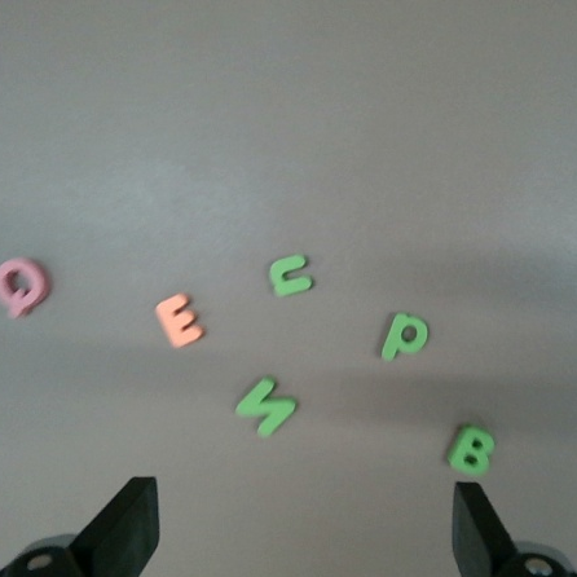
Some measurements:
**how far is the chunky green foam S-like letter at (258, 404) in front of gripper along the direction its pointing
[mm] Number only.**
177

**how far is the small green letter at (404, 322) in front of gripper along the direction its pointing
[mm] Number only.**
171

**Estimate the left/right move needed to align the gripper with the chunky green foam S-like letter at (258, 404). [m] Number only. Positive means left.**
0.044

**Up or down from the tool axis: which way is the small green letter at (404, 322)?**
up

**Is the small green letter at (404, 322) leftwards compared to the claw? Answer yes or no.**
No

